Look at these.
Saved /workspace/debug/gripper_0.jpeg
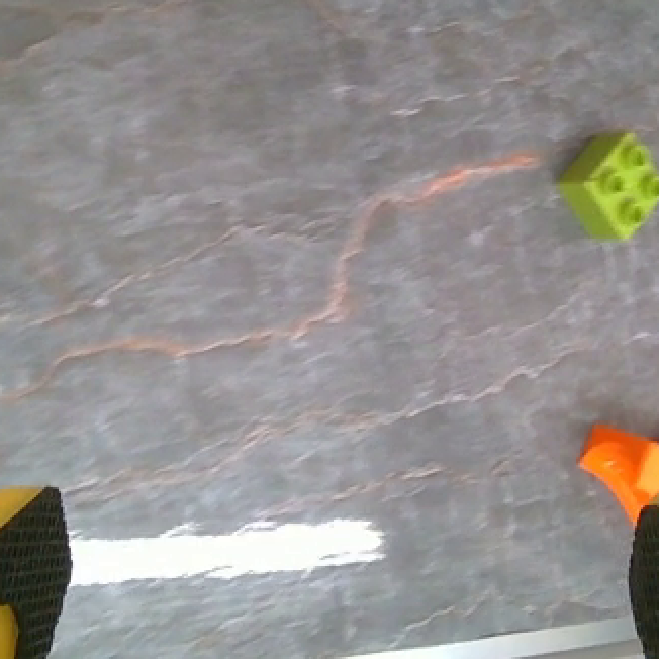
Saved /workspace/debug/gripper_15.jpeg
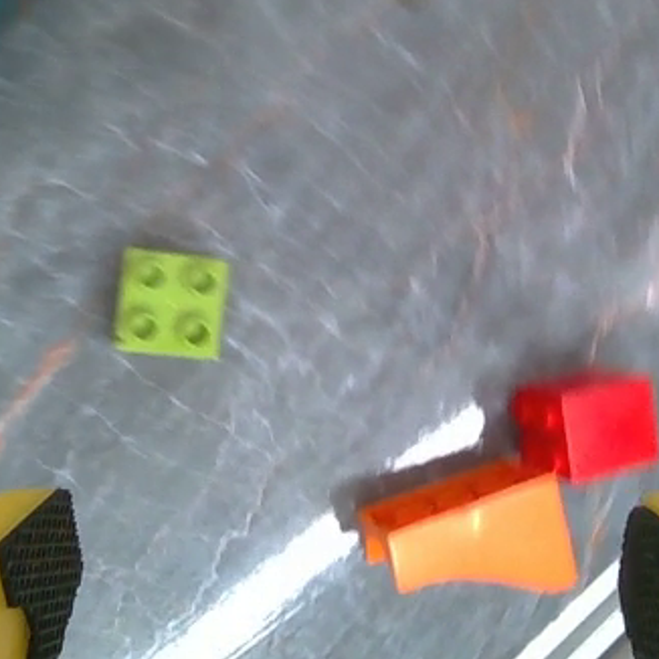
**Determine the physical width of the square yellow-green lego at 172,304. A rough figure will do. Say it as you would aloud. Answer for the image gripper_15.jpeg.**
Three centimetres

